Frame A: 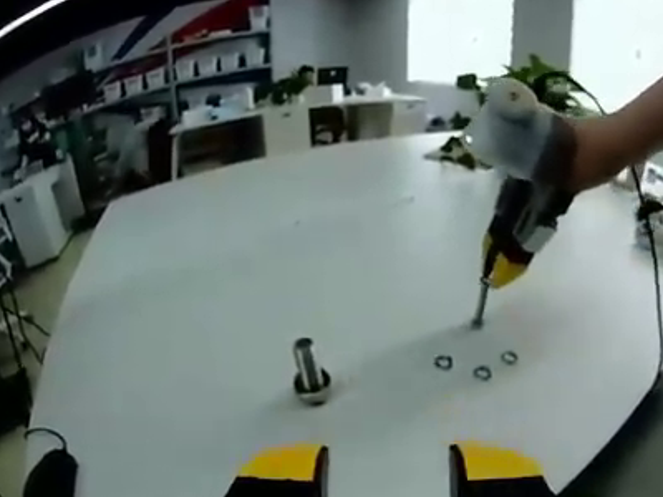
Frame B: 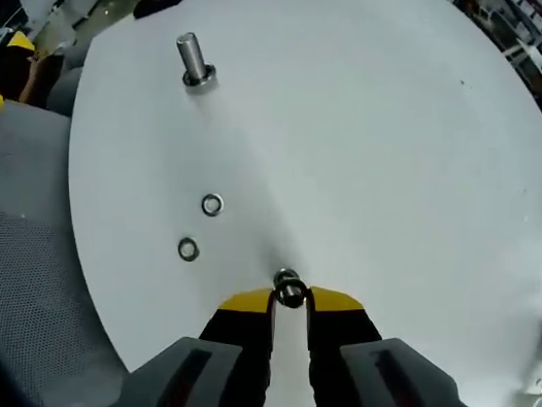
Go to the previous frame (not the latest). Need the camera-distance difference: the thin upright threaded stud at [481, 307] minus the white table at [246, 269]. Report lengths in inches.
About -6.8 in.
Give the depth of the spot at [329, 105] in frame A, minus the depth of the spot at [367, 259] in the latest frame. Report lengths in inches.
110.4 in.
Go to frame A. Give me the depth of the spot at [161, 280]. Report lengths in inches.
About 20.8 in.
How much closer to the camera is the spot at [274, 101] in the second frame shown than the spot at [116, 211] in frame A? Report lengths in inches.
28.4 in.
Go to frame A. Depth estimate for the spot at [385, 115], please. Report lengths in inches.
About 129.2 in.
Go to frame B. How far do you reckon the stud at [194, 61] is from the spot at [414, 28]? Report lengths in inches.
About 15.8 in.
